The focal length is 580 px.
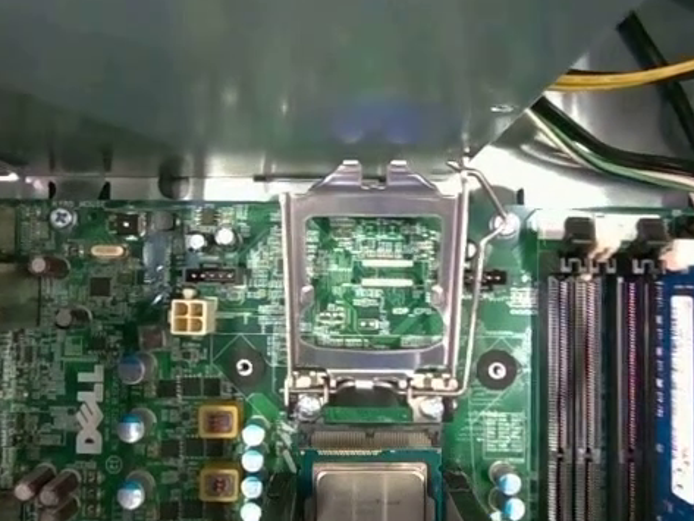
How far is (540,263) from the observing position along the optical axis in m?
0.17

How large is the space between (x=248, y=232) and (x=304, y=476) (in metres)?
0.07

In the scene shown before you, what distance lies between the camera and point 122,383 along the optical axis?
17.1cm

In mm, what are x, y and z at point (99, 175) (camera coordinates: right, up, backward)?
(-77, 26, -178)

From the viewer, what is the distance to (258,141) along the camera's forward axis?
13.6 cm

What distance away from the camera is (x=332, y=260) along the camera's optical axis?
173 millimetres

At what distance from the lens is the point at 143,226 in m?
0.17

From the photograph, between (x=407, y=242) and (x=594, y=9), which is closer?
(x=594, y=9)

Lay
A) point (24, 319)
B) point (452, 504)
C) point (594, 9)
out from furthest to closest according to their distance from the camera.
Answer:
point (24, 319)
point (452, 504)
point (594, 9)

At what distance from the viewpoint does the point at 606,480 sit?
169mm

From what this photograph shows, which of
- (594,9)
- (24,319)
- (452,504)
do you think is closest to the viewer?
(594,9)

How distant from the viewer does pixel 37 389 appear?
17.0 centimetres

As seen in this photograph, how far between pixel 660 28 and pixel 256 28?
6.54 inches

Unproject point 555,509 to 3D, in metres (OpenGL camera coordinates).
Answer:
(0.061, -0.073, -0.169)

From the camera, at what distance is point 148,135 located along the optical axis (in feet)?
0.43

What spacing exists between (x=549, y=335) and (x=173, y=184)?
12.3 centimetres

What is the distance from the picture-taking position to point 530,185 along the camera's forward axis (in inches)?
7.24

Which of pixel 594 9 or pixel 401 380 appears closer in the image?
pixel 594 9

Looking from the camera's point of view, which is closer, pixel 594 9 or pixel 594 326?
pixel 594 9

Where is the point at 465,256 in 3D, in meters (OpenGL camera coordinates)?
(0.034, 0.001, -0.166)

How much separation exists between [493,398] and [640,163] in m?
0.08

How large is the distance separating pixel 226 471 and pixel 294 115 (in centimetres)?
10.3

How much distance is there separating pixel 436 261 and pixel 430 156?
3.7cm
